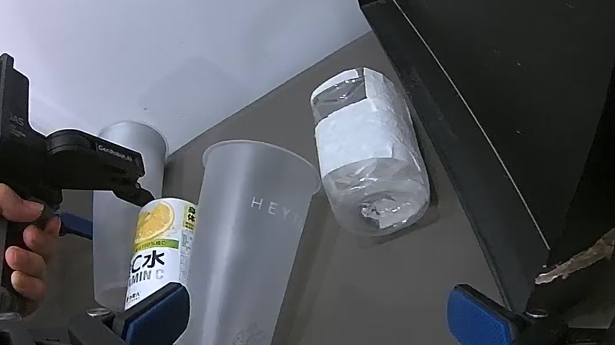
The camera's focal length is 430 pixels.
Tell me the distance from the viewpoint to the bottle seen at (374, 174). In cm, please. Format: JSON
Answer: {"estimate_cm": 22.2}
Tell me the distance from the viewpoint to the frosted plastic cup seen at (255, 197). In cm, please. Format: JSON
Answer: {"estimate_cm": 25.7}
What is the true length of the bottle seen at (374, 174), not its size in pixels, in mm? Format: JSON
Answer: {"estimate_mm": 104}
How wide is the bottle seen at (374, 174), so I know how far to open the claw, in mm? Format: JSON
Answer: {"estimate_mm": 56}
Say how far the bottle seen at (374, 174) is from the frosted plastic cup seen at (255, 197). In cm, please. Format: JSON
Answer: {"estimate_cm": 7.6}
